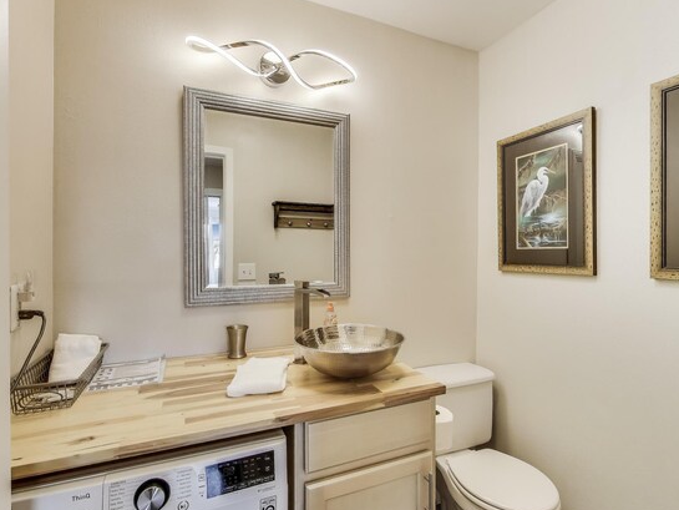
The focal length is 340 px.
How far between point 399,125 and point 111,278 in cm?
145

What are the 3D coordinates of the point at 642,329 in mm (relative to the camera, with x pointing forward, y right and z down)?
(1218, 1112, 274)

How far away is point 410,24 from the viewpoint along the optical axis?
5.64 feet

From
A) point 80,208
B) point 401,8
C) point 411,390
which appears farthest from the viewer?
point 401,8

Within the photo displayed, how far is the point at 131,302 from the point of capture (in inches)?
52.6

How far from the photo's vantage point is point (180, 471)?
0.80 metres

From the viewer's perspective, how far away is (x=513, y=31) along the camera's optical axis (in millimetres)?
1736

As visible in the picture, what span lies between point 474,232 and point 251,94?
137 centimetres

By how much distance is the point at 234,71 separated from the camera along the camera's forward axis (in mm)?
1461

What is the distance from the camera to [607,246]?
1.33m

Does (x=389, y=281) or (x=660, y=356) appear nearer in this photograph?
(x=660, y=356)

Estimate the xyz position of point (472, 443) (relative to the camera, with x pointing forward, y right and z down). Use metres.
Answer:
(1.69, 0.67, 0.94)

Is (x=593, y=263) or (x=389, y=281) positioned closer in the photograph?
(x=593, y=263)

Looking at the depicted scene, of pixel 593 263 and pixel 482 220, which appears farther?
pixel 482 220

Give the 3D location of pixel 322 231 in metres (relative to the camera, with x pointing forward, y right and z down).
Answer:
(1.60, -0.08, -0.11)

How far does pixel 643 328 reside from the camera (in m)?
1.21

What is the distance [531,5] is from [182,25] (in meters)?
1.55

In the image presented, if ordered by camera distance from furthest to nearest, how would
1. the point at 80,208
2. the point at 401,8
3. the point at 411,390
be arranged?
the point at 401,8
the point at 80,208
the point at 411,390

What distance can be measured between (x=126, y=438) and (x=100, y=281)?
707 mm

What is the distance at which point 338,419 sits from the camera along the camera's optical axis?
3.15 feet

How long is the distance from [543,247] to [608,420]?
75 cm

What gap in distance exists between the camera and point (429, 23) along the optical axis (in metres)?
1.71

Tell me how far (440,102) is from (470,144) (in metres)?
0.29
